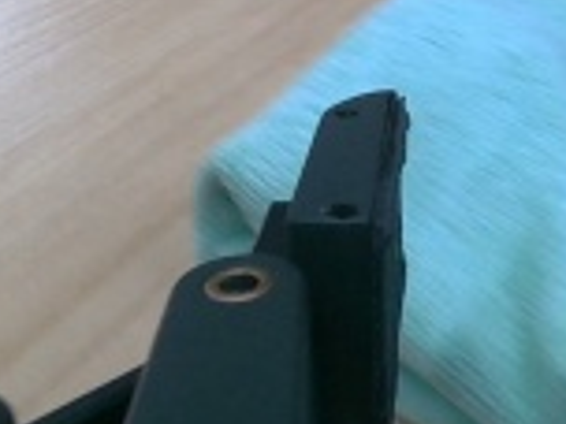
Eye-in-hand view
Quick one: the spot at pixel (80, 184) nearer the lens than the spot at pixel (57, 24)?
A. No
B. Yes
Answer:
B. Yes
Check whether the distance from the camera to the spot at pixel (478, 57) is below 9.8 cm.
A. No
B. Yes
Answer:
A. No
Which one is less deep in the scene, the spot at pixel (42, 65) or the spot at pixel (76, 392)?
A. the spot at pixel (76, 392)
B. the spot at pixel (42, 65)
Answer:
A. the spot at pixel (76, 392)
